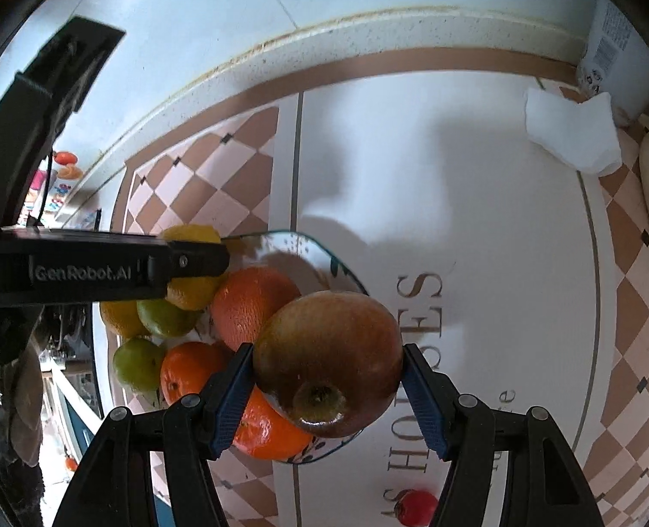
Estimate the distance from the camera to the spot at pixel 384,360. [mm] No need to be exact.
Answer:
85
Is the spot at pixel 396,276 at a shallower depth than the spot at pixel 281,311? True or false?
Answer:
false
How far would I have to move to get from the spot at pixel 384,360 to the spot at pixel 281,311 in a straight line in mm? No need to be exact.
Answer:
45
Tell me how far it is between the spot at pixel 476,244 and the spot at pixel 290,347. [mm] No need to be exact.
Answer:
130
